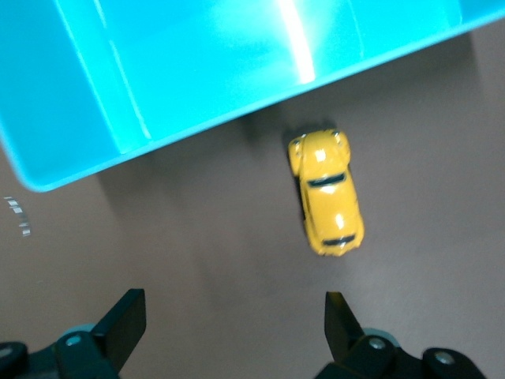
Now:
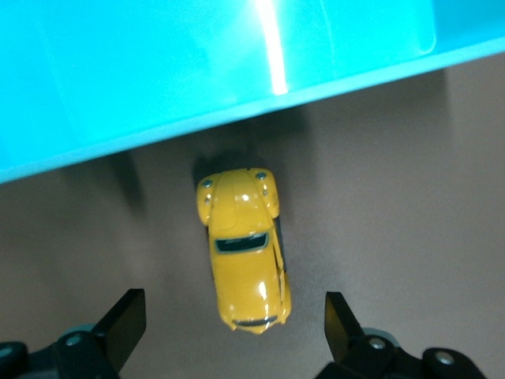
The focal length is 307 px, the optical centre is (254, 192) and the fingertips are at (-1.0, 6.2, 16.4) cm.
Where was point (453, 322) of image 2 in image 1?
[498, 243]
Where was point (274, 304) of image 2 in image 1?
[352, 224]
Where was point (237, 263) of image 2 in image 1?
[324, 194]
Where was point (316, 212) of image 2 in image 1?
[378, 158]
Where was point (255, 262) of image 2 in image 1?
[337, 193]
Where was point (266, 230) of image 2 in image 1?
[343, 171]
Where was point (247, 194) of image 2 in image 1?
[326, 147]
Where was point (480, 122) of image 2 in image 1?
out of view
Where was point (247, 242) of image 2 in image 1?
[330, 180]
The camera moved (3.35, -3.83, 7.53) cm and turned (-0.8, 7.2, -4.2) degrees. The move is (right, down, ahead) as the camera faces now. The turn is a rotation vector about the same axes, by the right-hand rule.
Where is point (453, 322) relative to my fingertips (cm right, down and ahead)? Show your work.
In image 1: (498, 243)
Lens distortion: small
Without the rotation = (498, 243) rotated by (0.8, -7.2, 4.2) degrees = (436, 249)
Shift in y = 249 - 322 = -73 px
Pixels from centre = 249 - 192 = 57 px
Depth = (focal length * move down - pixels from centre * move ahead) / shift = (307 * (-3.83) - 57 * 7.53) / (-73) = (-1175.81 - 429.21) / (-73) = -1605.02 / (-73) = 22.0 cm
Right of the camera ~ 14.4 cm
Down from the camera ~ 9.5 cm
Offset = (right, down, depth) - fingertips = (14.4, 9.5, 22.0) - (-1.0, 6.2, 16.4) = (15.4, 3.3, 5.6) cm
Is that point where the fingertips would close? no
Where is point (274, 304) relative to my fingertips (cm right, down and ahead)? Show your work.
In image 1: (352, 224)
Lens distortion: small
Without the rotation = (352, 224) rotated by (0.8, -7.2, 4.2) degrees = (309, 224)
Shift in y = 224 - 304 = -80 px
Pixels from centre = 224 - 192 = 32 px
Depth = (focal length * move down - pixels from centre * move ahead) / shift = (307 * (-3.83) - 32 * 7.53) / (-80) = (-1175.81 - 240.96) / (-80) = -1416.77 / (-80) = 17.7 cm
Right of the camera = (x - centre x) * depth / focal length = (274 - 254) * 17.7 / 307 = 1.2 cm
Down from the camera = (y - centre y) * depth / focal length = (304 - 192) * 17.7 / 307 = 6.5 cm
Offset = (right, down, depth) - fingertips = (1.2, 6.5, 17.7) - (-1.0, 6.2, 16.4) = (2.2, 0.3, 1.3) cm
Is that point where the fingertips would close? maybe
